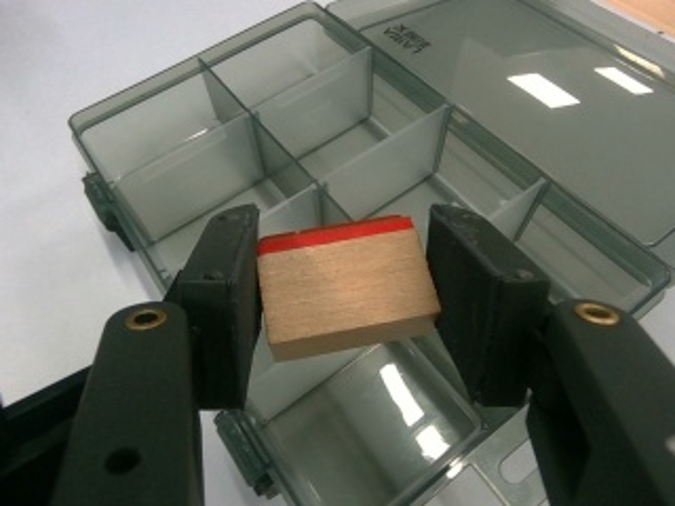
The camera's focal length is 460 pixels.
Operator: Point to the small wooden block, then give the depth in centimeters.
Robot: (346, 289), 9 centimeters
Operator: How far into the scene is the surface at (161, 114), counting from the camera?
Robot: Approx. 21 centimeters.
